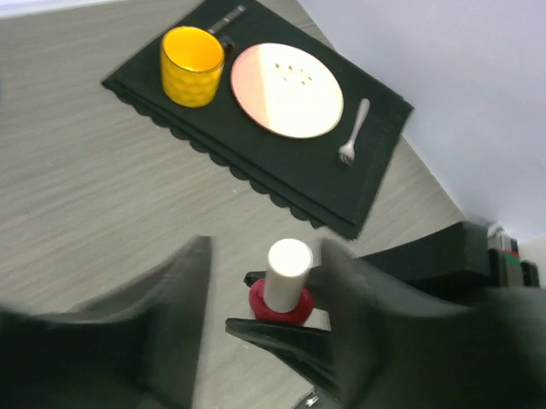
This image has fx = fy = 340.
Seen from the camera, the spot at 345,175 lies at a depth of 572 millimetres.
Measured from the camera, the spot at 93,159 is 463 millimetres away.
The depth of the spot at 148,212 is 457 millimetres.
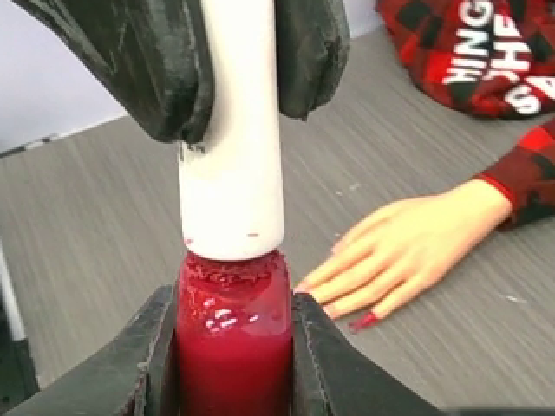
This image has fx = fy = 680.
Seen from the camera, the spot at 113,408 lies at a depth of 79 millimetres.
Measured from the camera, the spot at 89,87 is 827 millimetres away.
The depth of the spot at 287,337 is 114 millimetres.
